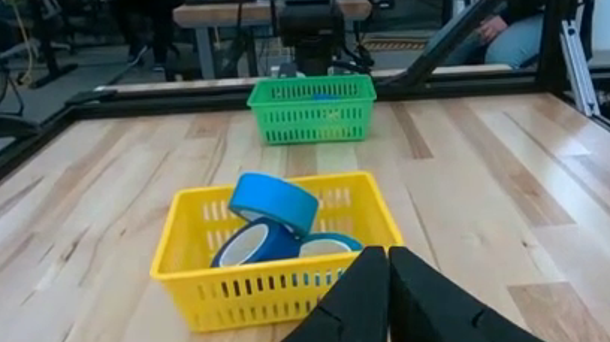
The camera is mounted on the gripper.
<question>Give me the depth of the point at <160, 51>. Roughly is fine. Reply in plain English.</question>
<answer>The depth is 432 cm.</answer>
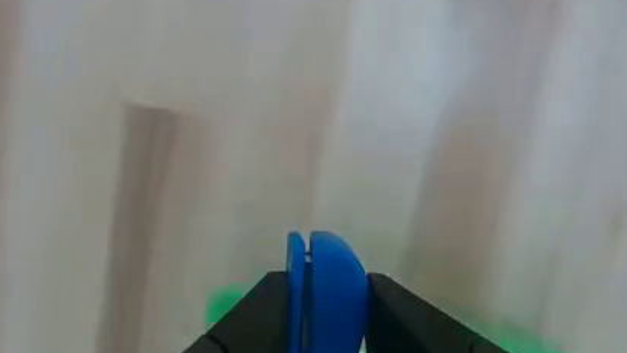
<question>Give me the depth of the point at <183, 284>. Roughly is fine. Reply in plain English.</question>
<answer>The depth is 22 cm.</answer>
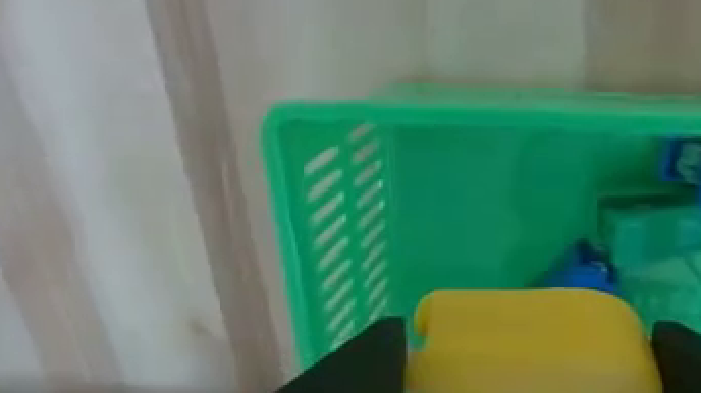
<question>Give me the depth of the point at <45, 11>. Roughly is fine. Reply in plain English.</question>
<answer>The depth is 22 cm.</answer>
